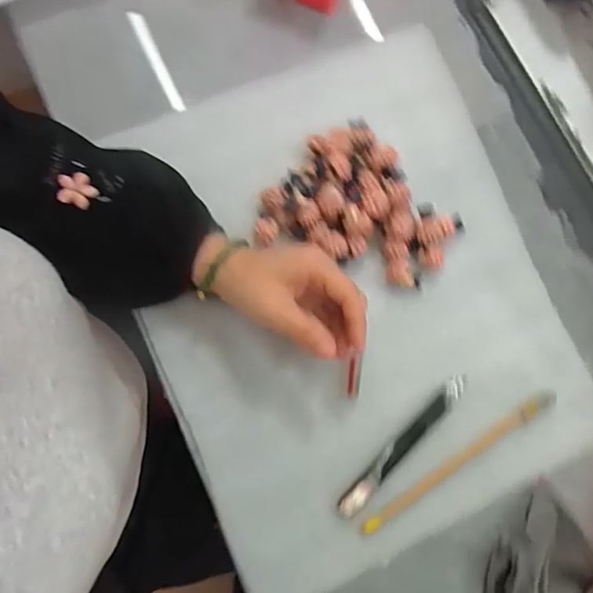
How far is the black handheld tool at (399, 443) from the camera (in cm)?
37.9
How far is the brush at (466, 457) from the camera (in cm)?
37.8
